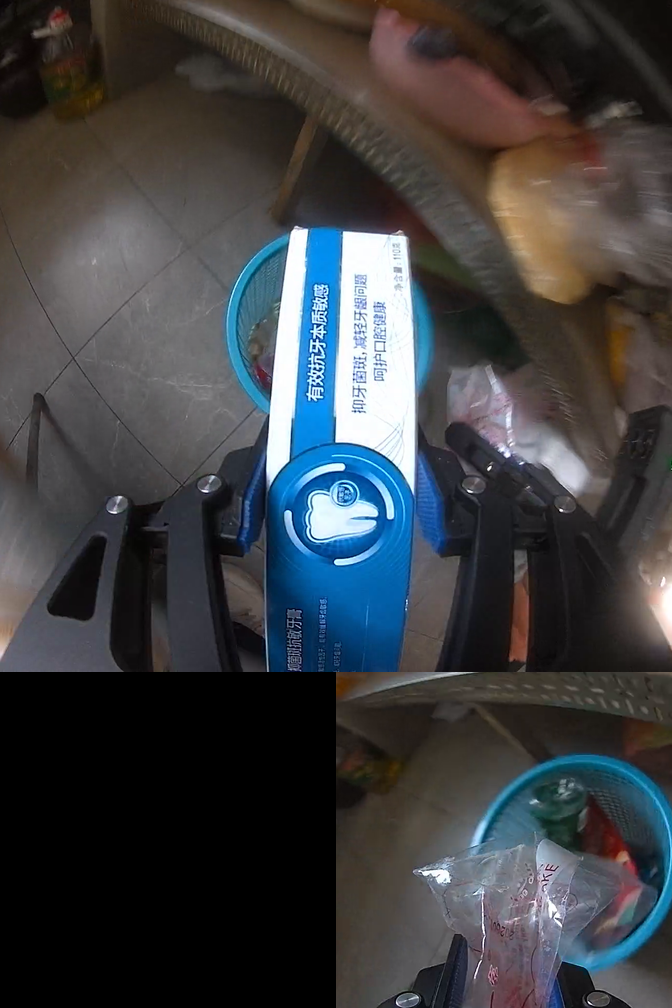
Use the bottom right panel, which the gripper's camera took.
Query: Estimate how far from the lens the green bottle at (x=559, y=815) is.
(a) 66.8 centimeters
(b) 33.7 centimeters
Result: b
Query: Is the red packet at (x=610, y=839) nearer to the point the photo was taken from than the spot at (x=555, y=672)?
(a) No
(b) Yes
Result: a
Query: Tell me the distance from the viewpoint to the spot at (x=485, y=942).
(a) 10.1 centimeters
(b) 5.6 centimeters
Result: a
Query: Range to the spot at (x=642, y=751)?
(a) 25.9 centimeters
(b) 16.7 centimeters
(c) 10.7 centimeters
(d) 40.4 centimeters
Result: d
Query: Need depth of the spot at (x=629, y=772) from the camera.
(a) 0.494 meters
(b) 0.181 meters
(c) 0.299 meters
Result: c
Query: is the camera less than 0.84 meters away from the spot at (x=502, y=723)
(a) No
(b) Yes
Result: b
